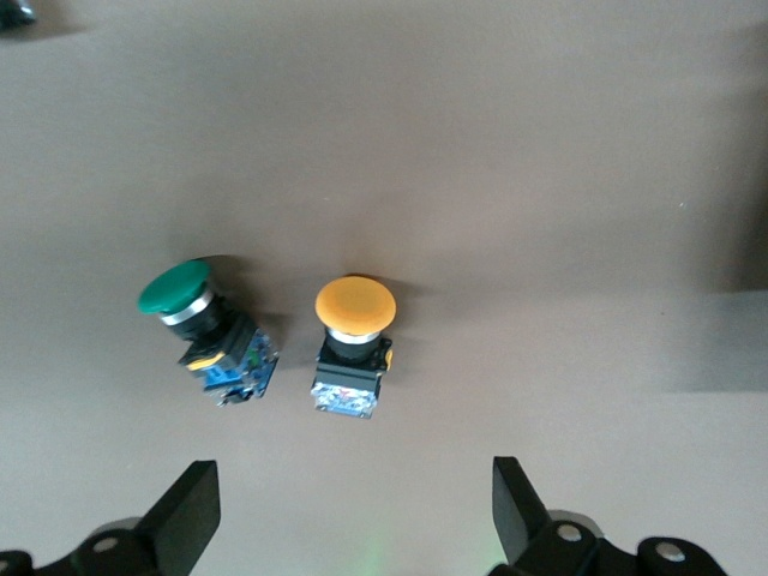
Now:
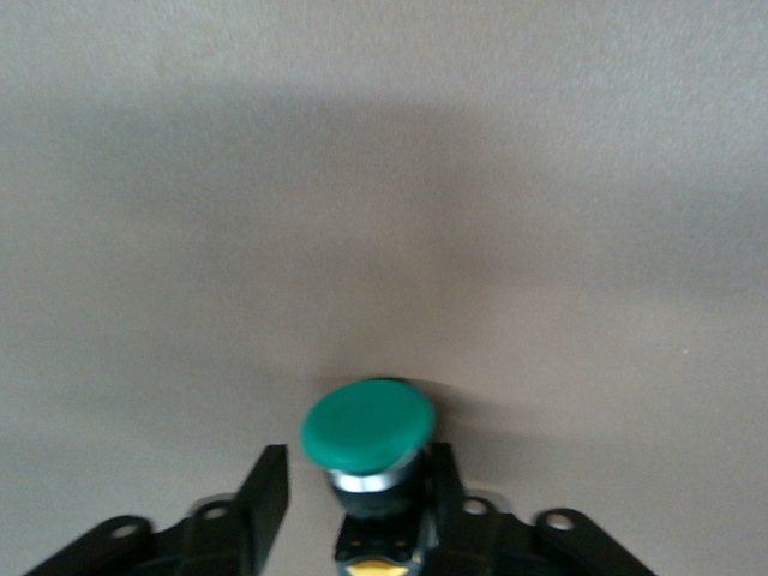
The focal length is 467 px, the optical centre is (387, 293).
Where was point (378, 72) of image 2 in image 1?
[76, 89]
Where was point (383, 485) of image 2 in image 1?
[179, 318]
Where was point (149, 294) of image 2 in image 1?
[41, 251]
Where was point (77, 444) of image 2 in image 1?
[57, 351]
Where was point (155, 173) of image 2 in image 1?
[1, 180]
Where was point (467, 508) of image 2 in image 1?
on the gripper
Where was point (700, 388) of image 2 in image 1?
[345, 217]
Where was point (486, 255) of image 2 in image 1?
[191, 175]
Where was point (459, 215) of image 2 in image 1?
[164, 157]
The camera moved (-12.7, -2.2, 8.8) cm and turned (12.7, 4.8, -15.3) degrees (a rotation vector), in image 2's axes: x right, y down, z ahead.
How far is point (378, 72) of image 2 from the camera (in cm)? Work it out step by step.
In image 1: (76, 89)
Lens distortion: small
Corrected for the turn = (76, 89) rotated by (-12.7, -4.8, 15.3) degrees = (98, 120)
Parallax in x = 98 - 378 = -280 px
Pixels from centre = 98 - 387 = -289 px
Depth = (focal length * move right - pixels from centre * move ahead) / parallax = (467 * (-12.7) - (-289) * 8.8) / (-280) = (-5930.9 - (-2543.2)) / (-280) = -3387.7 / (-280) = 12.1 cm
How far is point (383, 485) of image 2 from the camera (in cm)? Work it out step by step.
In image 1: (179, 318)
Lens distortion: small
Corrected for the turn = (179, 318) rotated by (-12.7, -4.8, 15.3) degrees = (111, 361)
Parallax in x = 111 - 383 = -272 px
Pixels from centre = 111 - 387 = -276 px
Depth = (focal length * move right - pixels from centre * move ahead) / parallax = (467 * (-12.7) - (-276) * 8.8) / (-272) = (-5930.9 - (-2428.8)) / (-272) = -3502.1 / (-272) = 12.9 cm
